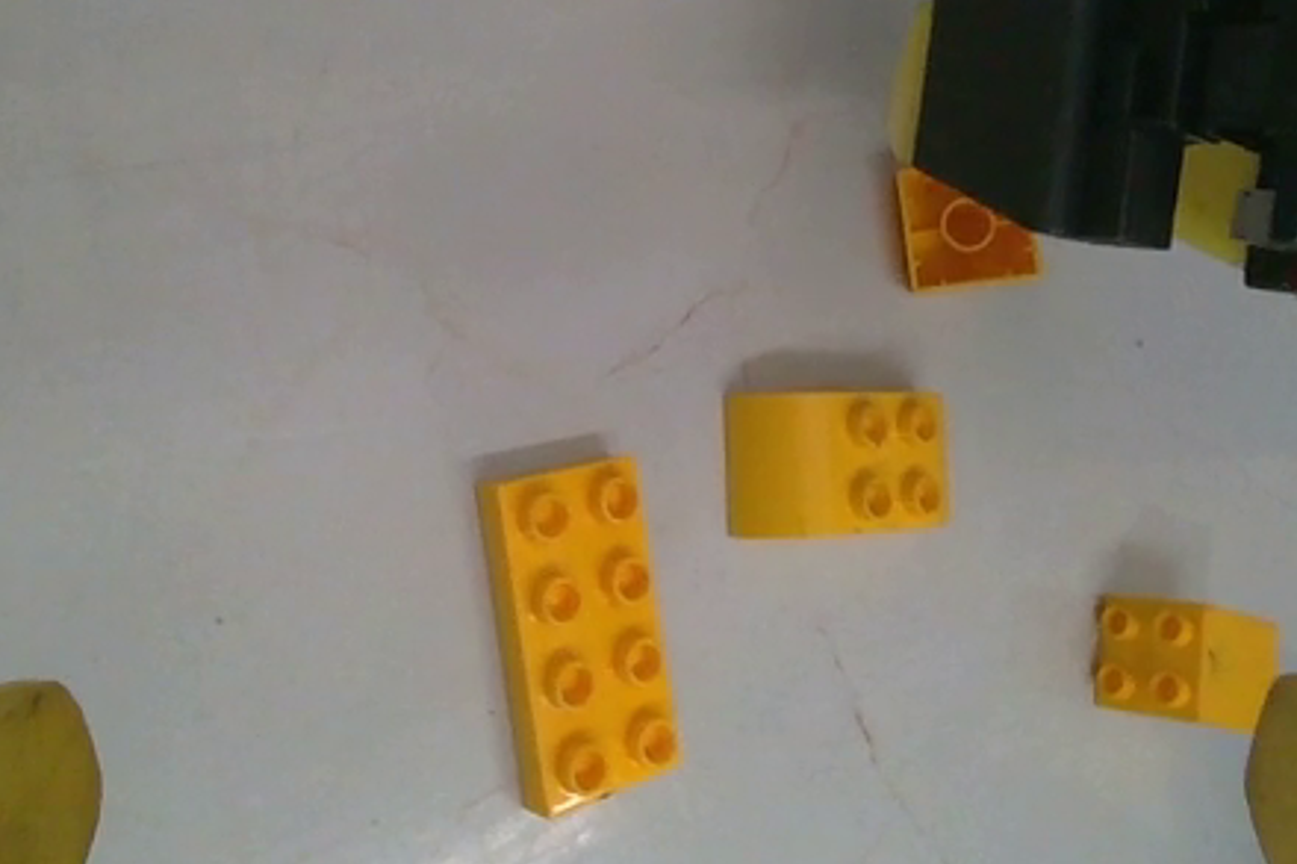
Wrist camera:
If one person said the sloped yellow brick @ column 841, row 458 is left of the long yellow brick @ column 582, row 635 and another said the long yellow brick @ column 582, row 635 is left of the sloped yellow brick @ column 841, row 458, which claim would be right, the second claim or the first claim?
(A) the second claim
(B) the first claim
(A) the second claim
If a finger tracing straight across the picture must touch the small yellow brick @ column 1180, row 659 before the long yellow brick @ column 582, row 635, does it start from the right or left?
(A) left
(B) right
(B) right
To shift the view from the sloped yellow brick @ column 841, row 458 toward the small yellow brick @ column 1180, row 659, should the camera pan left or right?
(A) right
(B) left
(A) right
